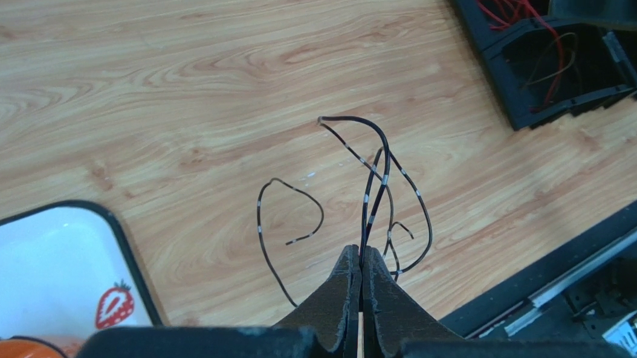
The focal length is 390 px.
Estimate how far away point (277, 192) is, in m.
0.432
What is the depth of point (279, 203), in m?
0.429
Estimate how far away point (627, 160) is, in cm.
60.7
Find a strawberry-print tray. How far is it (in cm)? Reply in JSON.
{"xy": [58, 285], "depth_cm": 34.6}
